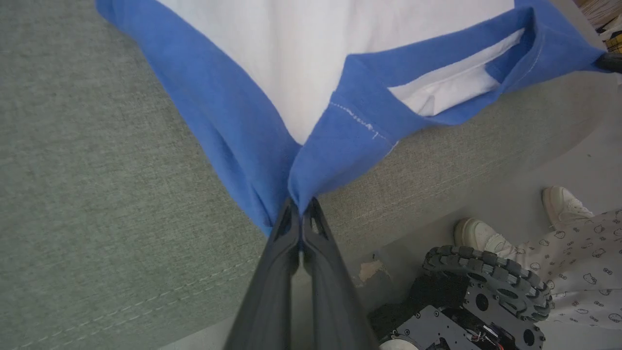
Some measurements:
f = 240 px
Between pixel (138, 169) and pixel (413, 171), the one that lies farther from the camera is pixel (413, 171).
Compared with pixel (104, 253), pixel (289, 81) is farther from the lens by 1.5 in.
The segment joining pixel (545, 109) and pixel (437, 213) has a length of 7.0 in.
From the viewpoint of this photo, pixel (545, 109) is 9.4 in away.
